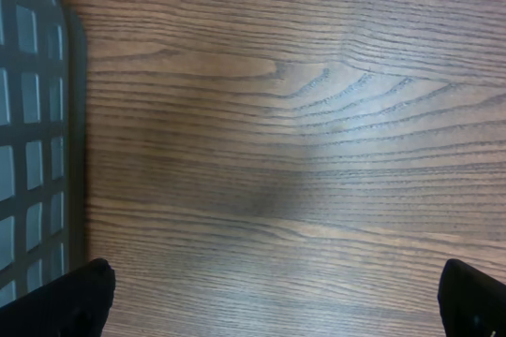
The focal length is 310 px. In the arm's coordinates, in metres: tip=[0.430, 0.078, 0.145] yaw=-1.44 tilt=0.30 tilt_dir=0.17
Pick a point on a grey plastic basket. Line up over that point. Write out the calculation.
Grey plastic basket: at (28, 127)
Going straight down, the gripper lands at: (273, 181)
Gap right in the image ≈ -0.129 m
Gap up in the image ≈ 0.044 m
Image right, in the arm's axes = (cos(yaw), sin(yaw)) = (cos(-1.44), sin(-1.44)) = (0.130, -0.991)
Image up, in the arm's axes = (-sin(yaw), cos(yaw)) = (0.991, 0.130)
Move = gap right * image right + gap up * image up = -0.129 * (0.130, -0.991) + 0.044 * (0.991, 0.130) = (0.027, 0.134) m
New position = tip + move = (0.430, 0.078) + (0.027, 0.134) = (0.457, 0.212) m
Distance to move = sqrt(0.027^2 + 0.134^2) = 0.137 m
Already lined up (within 0.02 m)? 0.137 >= 0.02, so no
